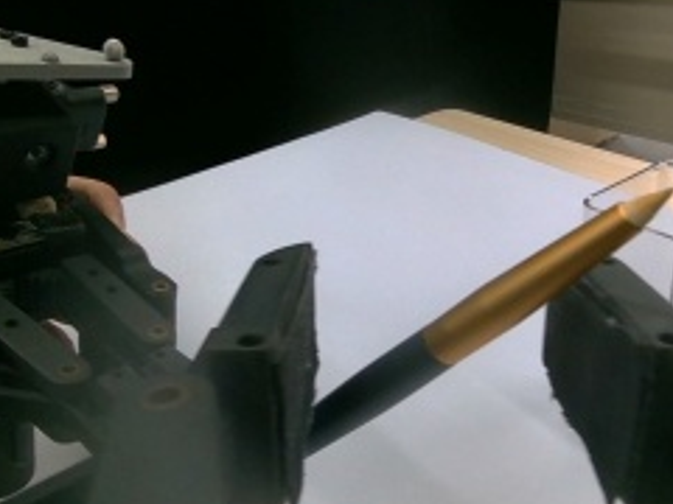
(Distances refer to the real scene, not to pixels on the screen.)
Measured point to point, point (632, 133) and point (77, 23) are 1.37 m apart.
The distance between the lens and point (323, 390) is 0.31 m.
Measured from the camera, the farther of point (651, 1) and point (150, 390) is point (651, 1).
The segment joining point (323, 390) and point (651, 1) has a length of 1.53 m.
Between point (77, 23) and point (478, 68), the nearer to the camera turns out to be point (77, 23).
